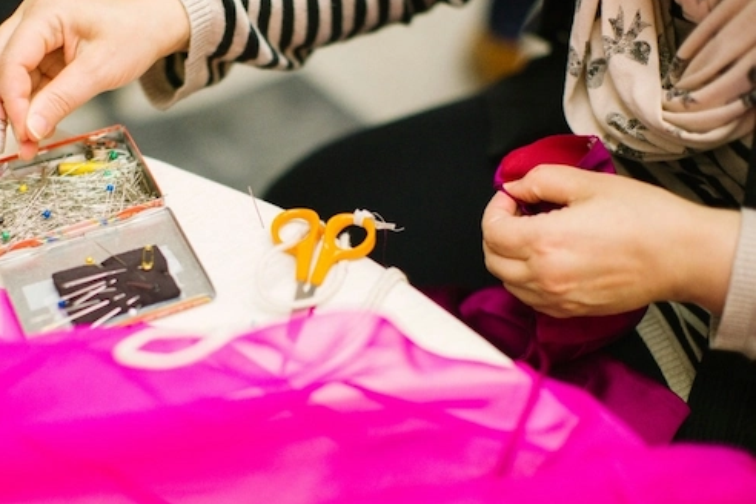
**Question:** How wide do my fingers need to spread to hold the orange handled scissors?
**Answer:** 2.1 inches.

